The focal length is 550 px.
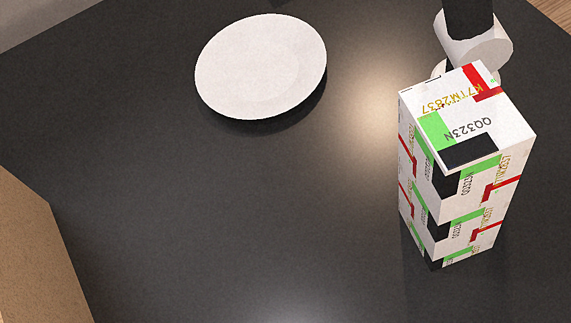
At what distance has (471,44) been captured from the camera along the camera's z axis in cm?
49.8

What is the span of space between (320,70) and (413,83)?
109 millimetres

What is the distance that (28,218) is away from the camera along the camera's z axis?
0.554 meters

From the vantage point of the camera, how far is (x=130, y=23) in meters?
0.774

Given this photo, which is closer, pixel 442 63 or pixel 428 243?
pixel 428 243

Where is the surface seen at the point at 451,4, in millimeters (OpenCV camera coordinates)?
(142, -135, 469)

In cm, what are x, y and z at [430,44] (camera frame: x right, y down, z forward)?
(17.5, -14.1, 65.9)

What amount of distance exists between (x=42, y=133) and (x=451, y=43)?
50.8 cm

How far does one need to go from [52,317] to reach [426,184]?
0.334 m

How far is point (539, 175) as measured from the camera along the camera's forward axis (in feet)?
1.810

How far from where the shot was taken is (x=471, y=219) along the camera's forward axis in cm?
44.1

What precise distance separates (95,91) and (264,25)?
23.9 centimetres

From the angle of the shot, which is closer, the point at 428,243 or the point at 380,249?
the point at 428,243

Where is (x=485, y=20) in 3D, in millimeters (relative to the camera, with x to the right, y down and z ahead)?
(178, -125, 485)

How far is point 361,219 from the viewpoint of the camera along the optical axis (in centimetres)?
56.3

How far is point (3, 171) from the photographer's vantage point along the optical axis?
1.850 feet

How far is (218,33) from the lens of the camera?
708 mm

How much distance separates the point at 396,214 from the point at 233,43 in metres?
0.310

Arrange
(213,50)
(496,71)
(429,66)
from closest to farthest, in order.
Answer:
(496,71), (429,66), (213,50)

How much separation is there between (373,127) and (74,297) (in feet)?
1.188

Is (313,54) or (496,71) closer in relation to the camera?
(496,71)

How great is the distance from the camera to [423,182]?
419 millimetres

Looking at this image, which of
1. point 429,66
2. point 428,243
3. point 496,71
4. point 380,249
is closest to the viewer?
point 428,243
